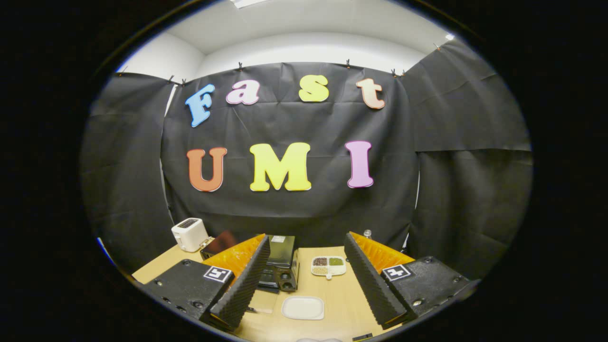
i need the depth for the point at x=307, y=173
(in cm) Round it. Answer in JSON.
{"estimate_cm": 88}

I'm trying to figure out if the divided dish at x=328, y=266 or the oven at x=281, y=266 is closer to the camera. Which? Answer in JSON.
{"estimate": "oven"}

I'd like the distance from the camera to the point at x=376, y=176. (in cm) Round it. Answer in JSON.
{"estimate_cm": 86}

